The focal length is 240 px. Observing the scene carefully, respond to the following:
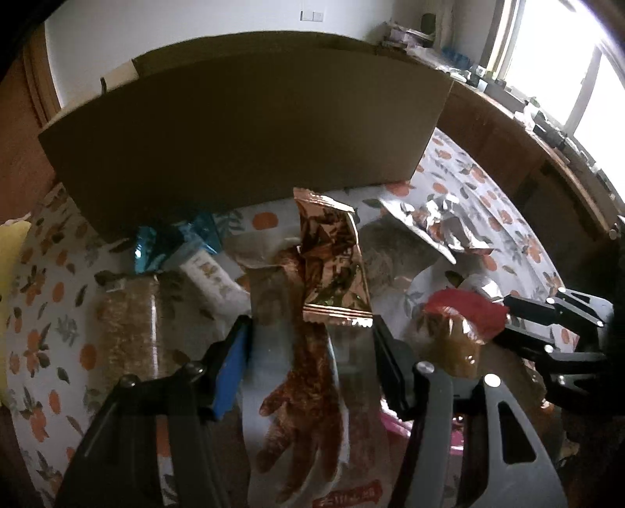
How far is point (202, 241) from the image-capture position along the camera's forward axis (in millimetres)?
160

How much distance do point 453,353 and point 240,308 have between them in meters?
0.132

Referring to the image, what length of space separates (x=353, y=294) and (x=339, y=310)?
1.0cm

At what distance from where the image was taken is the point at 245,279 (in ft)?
0.517

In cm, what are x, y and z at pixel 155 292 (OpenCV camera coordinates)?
(-9.3, 2.0, 12.2)

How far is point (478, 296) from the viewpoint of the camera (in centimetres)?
13.2

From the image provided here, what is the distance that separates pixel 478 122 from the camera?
37.38 inches

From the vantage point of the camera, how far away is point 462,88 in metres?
0.931

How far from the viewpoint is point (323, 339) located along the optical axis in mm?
96

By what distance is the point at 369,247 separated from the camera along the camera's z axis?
0.531ft

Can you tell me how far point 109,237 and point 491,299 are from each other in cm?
32.2

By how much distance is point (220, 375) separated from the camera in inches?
2.78

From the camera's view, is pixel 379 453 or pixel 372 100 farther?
pixel 372 100

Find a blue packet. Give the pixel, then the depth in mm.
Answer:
(176, 242), 155 mm

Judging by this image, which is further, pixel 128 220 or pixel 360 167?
pixel 360 167

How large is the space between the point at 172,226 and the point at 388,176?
0.653 feet

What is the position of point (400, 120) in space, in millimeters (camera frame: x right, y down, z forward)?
(71, -111, 158)

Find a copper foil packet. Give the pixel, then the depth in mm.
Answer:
(332, 265), 110 mm

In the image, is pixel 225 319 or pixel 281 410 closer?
pixel 281 410
